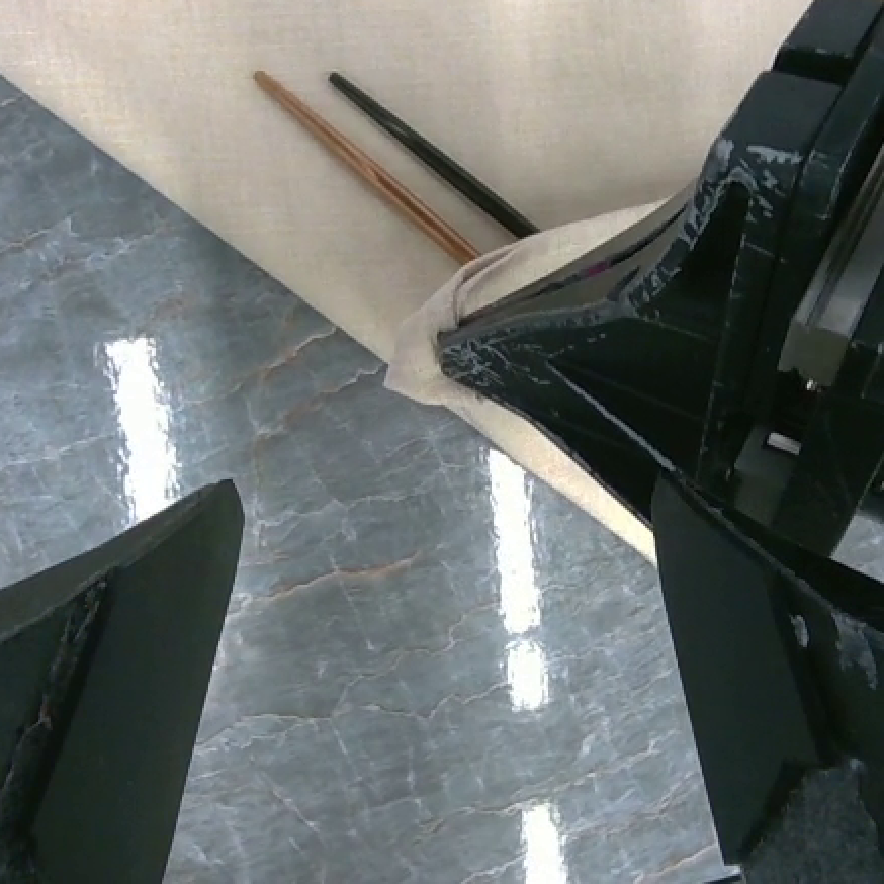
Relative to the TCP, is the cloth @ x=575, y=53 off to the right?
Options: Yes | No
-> Yes
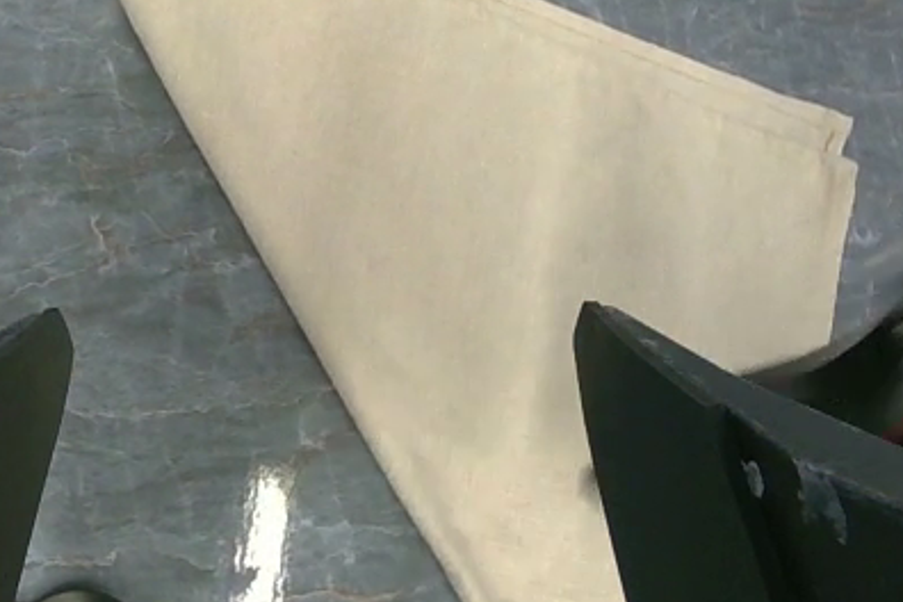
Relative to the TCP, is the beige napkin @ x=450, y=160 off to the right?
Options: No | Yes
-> Yes
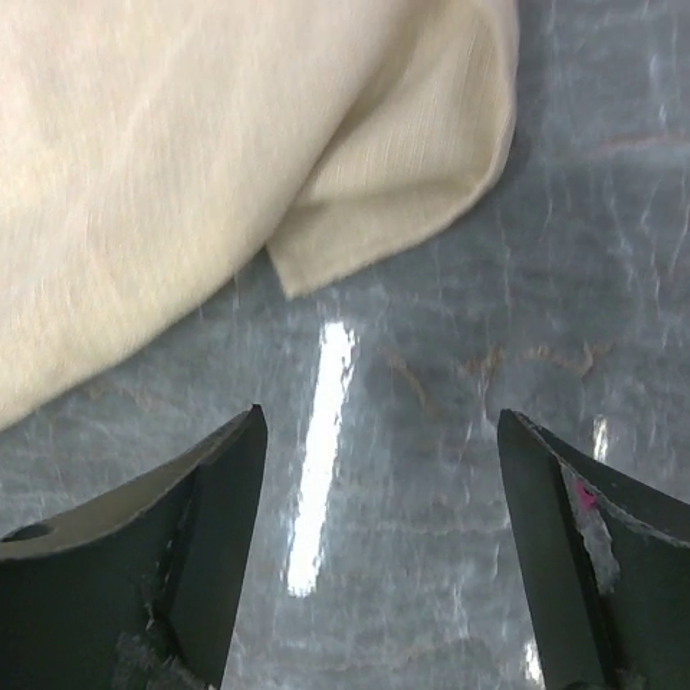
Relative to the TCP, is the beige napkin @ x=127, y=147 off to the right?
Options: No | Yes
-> No
